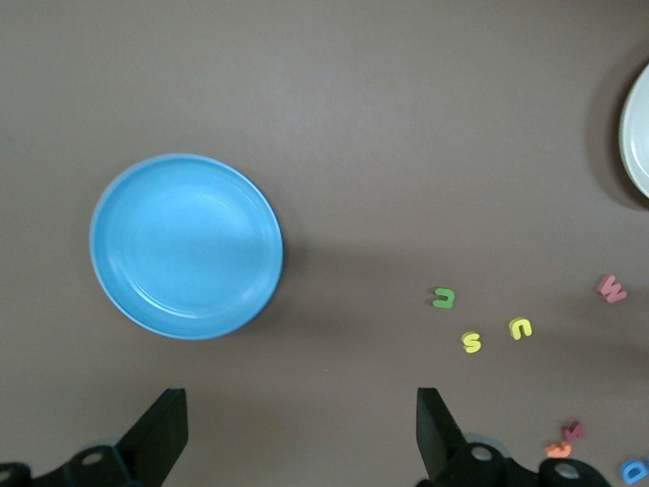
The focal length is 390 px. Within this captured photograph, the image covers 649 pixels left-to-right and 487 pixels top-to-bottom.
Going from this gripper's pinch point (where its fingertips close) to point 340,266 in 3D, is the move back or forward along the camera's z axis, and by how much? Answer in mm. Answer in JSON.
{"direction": "forward", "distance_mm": 291}

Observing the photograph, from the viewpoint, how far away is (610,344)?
0.498 metres

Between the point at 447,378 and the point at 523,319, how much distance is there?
0.119 metres

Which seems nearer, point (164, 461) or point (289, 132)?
point (164, 461)

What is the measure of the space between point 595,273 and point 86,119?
0.610 meters

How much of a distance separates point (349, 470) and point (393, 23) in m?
0.533

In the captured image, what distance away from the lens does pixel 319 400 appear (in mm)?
483

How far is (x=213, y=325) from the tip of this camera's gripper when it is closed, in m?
0.302

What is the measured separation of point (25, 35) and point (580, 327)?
701mm

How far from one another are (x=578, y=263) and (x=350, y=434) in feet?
1.157

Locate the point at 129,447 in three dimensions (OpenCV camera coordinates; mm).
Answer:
(-58, 58, 114)

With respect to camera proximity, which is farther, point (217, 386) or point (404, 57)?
point (217, 386)

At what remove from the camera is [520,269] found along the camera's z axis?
0.471 meters

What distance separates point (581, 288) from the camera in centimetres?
48.1

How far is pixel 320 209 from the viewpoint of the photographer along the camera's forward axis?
442 millimetres

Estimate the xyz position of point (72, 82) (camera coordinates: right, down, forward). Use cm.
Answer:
(-26.3, -17.0, 40.1)

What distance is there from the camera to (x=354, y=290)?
1.514ft

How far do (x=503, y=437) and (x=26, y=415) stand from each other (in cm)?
59.0

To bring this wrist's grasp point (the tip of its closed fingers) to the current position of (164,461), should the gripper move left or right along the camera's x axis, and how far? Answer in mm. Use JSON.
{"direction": "left", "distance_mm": 45}

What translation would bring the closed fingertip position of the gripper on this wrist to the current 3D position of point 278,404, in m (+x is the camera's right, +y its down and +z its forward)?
(-0.050, 0.129, 0.316)

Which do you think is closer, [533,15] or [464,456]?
[464,456]

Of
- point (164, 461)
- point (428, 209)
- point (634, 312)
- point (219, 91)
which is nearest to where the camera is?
point (164, 461)

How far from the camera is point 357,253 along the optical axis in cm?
45.4

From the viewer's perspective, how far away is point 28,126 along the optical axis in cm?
40.6

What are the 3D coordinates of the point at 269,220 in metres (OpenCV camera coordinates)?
(-0.063, -0.029, 0.425)

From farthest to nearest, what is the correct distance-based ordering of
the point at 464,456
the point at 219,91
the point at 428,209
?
the point at 428,209 → the point at 219,91 → the point at 464,456

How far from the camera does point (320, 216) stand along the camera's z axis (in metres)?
0.444
